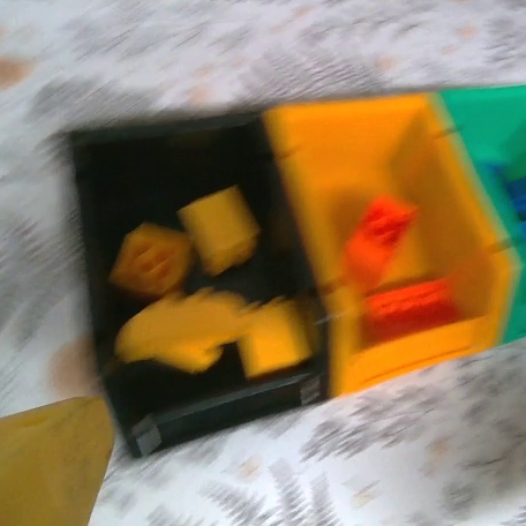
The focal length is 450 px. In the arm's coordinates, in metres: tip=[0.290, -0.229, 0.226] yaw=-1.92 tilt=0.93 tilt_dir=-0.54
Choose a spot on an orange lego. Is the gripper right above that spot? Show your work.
Orange lego: at (370, 248)
Going straight down, the gripper lands at: (247, 449)
Gap right in the image ≈ 0.069 m
Gap up in the image ≈ 0.121 m
Image right, in the arm's axes = (cos(yaw), sin(yaw)) = (cos(-1.92), sin(-1.92)) = (-0.342, -0.940)
Image up, in the arm's axes = (-sin(yaw), cos(yaw)) = (0.940, -0.342)
Move = gap right · image right + gap up · image up = 0.069 · (-0.342, -0.940) + 0.121 · (0.940, -0.342) = (0.090, -0.106) m
Target = tip + move = (0.290, -0.229) + (0.090, -0.106) = (0.380, -0.335) m
Length of the move = √(0.090² + (-0.106)²) = 0.139 m
Lined up (within 0.02 m)? 0.139 ≥ 0.02, so no
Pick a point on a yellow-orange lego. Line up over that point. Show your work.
Yellow-orange lego: at (219, 223)
Going straight down, the gripper lands at: (247, 449)
Gap right in the image ≈ -0.030 m
Gap up in the image ≈ 0.135 m
Image right, in the arm's axes = (cos(yaw), sin(yaw)) = (cos(-1.92), sin(-1.92)) = (-0.342, -0.940)
Image up, in the arm's axes = (-sin(yaw), cos(yaw)) = (0.940, -0.342)
Move = gap right · image right + gap up · image up = -0.030 · (-0.342, -0.940) + 0.135 · (0.940, -0.342) = (0.137, -0.018) m
Target = tip + move = (0.290, -0.229) + (0.137, -0.018) = (0.427, -0.247) m
Length of the move = √(0.137² + (-0.018)²) = 0.138 m
Already lined up (within 0.02 m)? 0.138 ≥ 0.02, so no
